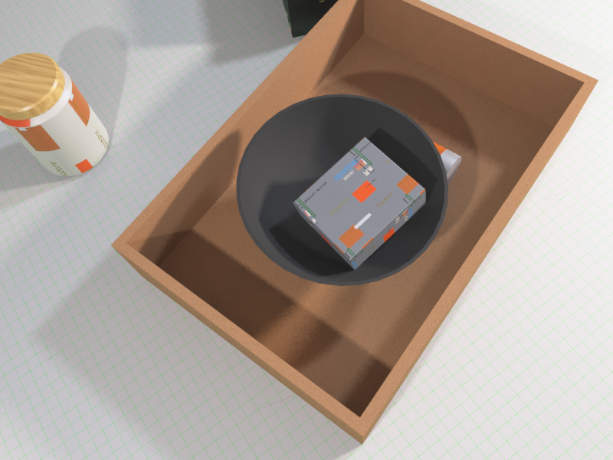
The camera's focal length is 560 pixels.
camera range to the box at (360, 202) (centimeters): 46.1
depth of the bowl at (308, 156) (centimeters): 52.8
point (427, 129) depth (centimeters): 58.5
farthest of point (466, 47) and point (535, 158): point (466, 47)
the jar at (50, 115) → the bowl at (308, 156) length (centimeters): 24.2
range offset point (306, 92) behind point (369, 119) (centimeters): 9.0
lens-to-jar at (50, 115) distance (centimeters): 51.5
